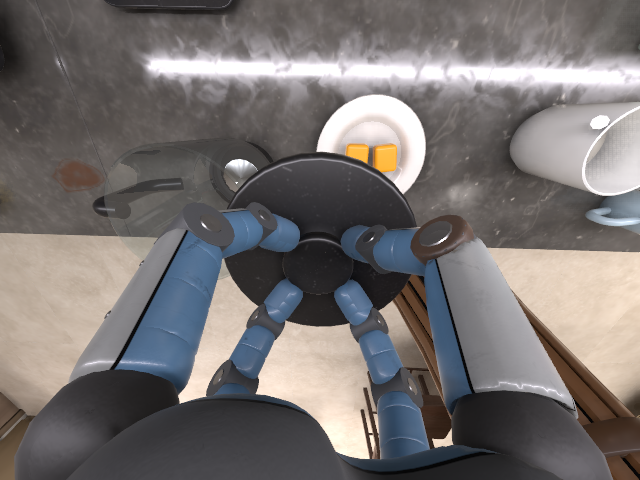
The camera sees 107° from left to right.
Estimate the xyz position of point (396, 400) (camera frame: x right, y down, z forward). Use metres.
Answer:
(0.040, 0.085, 0.125)

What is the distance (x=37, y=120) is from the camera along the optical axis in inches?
14.67

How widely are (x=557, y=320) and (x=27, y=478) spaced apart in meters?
2.519

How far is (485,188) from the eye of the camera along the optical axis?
40.7 cm

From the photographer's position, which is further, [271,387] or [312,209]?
[271,387]

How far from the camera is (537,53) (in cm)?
31.9

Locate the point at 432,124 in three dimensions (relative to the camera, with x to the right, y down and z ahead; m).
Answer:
(0.172, -0.177, 0.362)

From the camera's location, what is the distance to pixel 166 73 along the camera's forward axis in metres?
0.339

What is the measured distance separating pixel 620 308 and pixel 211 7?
2740 mm

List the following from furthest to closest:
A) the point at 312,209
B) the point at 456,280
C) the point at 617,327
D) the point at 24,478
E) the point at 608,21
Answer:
the point at 617,327 → the point at 608,21 → the point at 312,209 → the point at 456,280 → the point at 24,478

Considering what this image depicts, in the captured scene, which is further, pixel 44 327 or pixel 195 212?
pixel 44 327

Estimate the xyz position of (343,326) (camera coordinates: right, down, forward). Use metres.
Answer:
(0.180, 0.661, 1.812)

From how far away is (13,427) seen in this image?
2.447m

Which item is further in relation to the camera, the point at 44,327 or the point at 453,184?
the point at 44,327

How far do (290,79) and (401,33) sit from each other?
0.158m

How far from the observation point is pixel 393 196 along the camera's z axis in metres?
0.153

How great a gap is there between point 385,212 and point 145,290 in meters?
0.135

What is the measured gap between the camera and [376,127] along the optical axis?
0.362 m

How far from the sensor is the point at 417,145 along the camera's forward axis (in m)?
0.363

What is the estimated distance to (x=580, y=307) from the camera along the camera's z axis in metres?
1.668

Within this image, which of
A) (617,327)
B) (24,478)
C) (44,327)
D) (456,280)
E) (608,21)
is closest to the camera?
(24,478)

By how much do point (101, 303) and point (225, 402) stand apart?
2399mm

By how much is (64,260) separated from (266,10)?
2117mm
